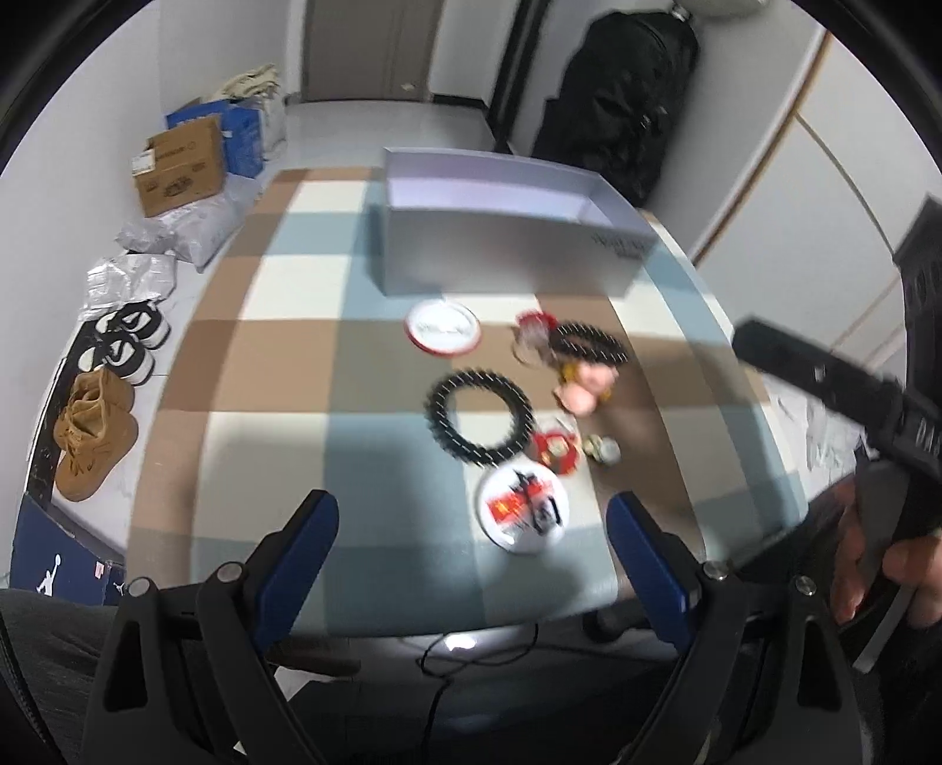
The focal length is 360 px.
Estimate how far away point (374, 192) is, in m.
0.282
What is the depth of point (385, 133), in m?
1.356
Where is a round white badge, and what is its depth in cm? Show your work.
Location: (443, 328)
Endpoints: (405, 328), (480, 328)
Apparent span = 480 - 405 = 75 px
True span ≈ 4.3 cm
Distance from the camera = focal length * true span / apparent span = 360 * 4.3 / 75 = 20.6 cm
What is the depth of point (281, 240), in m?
0.226
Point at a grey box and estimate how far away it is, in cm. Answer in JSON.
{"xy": [472, 221], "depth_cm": 17.9}
